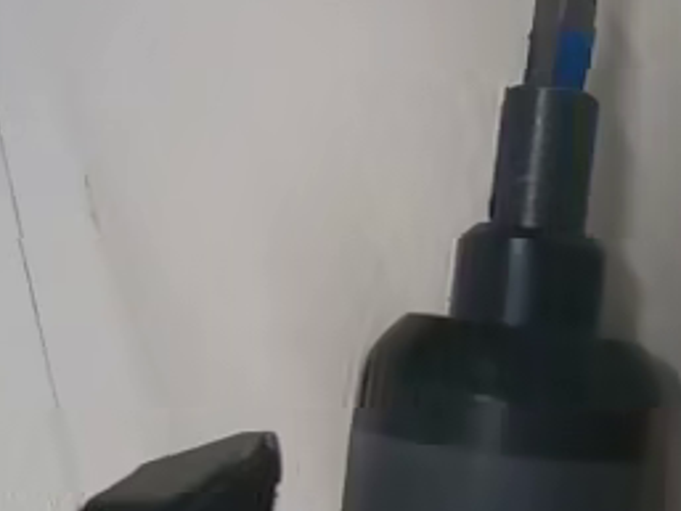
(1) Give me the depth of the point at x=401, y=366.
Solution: 9.9 centimetres
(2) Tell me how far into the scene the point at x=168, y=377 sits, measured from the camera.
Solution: 16.2 centimetres
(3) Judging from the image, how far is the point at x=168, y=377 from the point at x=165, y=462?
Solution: 6.1 centimetres
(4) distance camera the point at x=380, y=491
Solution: 9.6 centimetres
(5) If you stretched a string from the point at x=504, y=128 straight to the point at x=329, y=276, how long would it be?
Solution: 4.1 centimetres
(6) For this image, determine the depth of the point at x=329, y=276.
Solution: 13.8 centimetres
